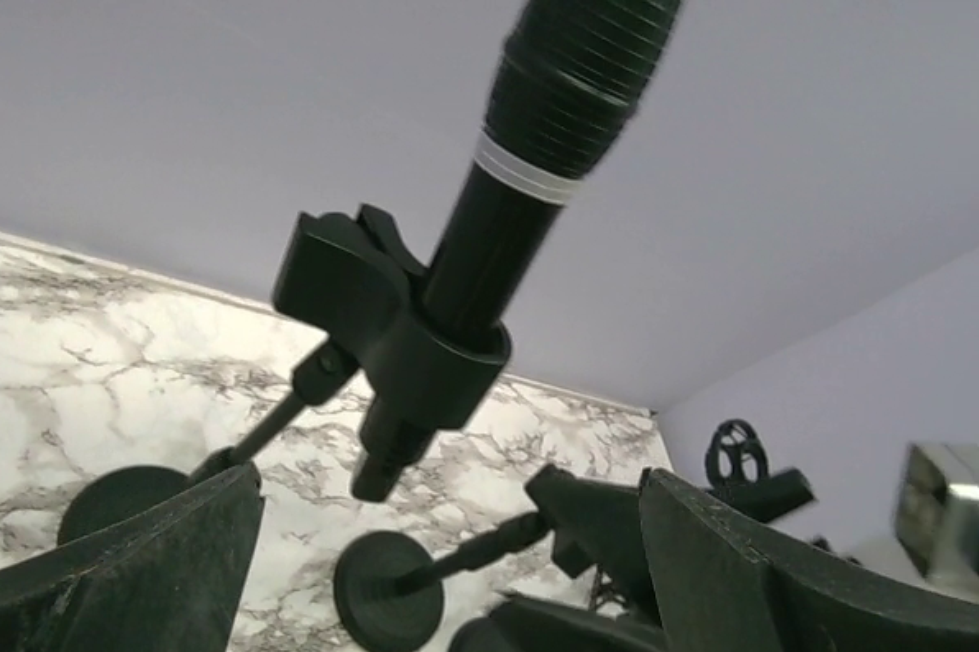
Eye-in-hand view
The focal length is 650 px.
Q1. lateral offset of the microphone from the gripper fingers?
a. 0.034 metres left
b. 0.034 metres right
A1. b

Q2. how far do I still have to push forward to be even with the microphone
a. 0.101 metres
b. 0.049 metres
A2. a

